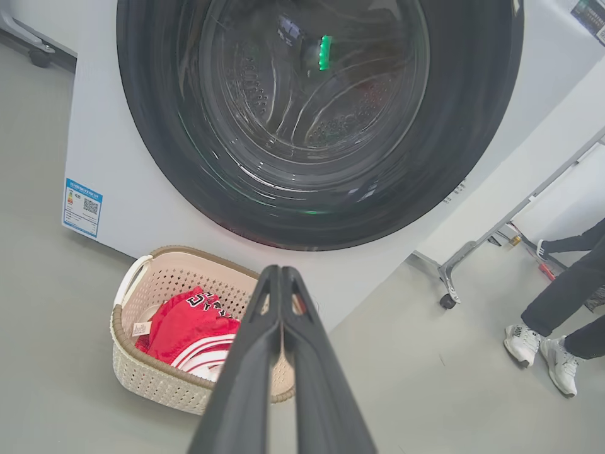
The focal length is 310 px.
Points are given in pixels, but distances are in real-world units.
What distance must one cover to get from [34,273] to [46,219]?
0.118m

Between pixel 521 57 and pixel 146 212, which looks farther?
pixel 146 212

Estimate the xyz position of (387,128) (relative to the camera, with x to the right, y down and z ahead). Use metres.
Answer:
(0.107, -0.125, 0.397)

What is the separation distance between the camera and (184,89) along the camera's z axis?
0.363 metres

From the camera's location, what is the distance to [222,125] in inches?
16.01

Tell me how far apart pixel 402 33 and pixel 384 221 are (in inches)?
8.70

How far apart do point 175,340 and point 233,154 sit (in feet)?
0.879

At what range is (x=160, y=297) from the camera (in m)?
0.466

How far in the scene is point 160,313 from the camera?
17.89 inches

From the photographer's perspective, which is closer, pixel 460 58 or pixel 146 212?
pixel 460 58

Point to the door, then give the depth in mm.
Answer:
(491, 107), 336 mm

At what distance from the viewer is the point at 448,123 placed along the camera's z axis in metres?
0.359

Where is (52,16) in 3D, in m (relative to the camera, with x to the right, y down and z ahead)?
(-0.651, -0.554, 0.713)

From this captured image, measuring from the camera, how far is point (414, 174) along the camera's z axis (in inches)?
15.09

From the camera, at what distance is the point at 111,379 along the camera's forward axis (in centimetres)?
42.8

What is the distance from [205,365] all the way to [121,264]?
26.6cm

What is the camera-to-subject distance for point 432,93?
365mm
